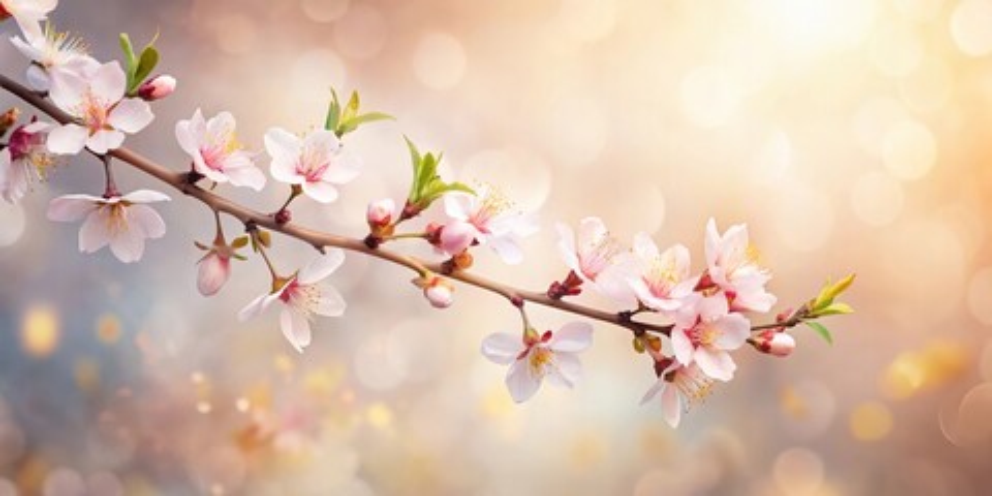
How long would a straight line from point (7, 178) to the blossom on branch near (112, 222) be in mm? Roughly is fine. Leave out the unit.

33

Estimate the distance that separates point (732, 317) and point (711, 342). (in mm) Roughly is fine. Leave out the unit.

9

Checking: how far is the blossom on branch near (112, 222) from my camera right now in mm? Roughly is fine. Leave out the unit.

557

